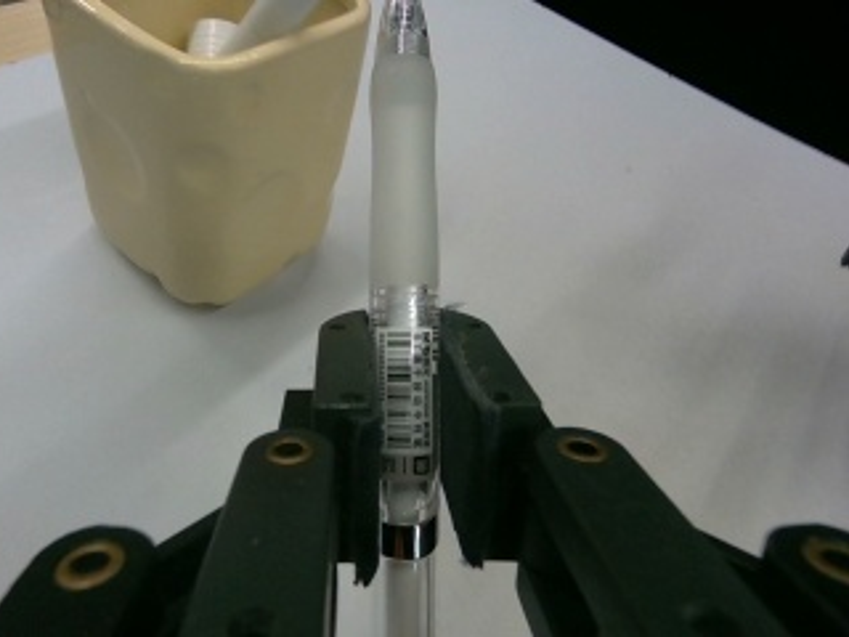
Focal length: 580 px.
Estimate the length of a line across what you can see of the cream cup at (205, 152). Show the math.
Physical span ~ 9.7 cm
Edge pixels: (78, 152), (343, 152)
Apparent span = 343 - 78 = 265 px
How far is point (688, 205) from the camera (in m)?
0.35
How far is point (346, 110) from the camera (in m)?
0.21
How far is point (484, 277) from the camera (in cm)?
28.4
